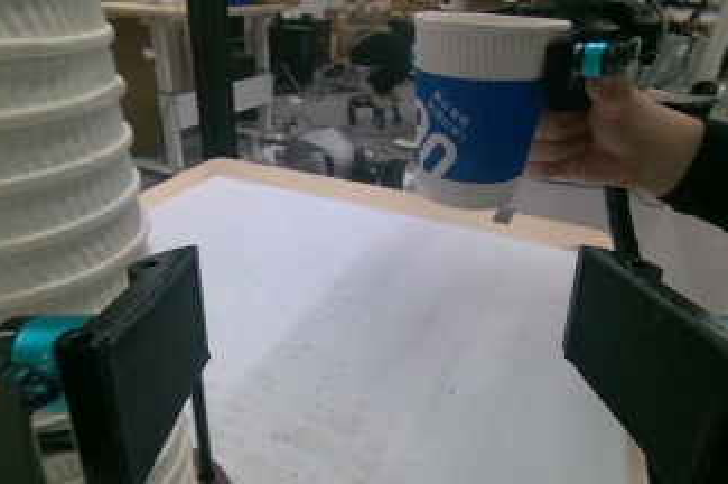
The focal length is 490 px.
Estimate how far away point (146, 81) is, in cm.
244.4
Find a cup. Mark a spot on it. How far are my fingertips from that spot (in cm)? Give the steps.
Where the fingertips would meet: at (384, 301), depth ≈ 11.4 cm
Cup: at (480, 50), depth ≈ 21.8 cm
Forward = object depth - fingertip depth = 21.8 - 11.4 = 10.4 cm
Right of the fingertips ≈ 5.2 cm
Down from the fingertips ≈ -10.6 cm
Total distance = sqrt(forward^2 + right^2 + down^2) = sqrt(10.4^2 + 5.2^2 + (-10.6)^2) = 15.7 cm
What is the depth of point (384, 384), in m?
0.345
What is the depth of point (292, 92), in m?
3.662
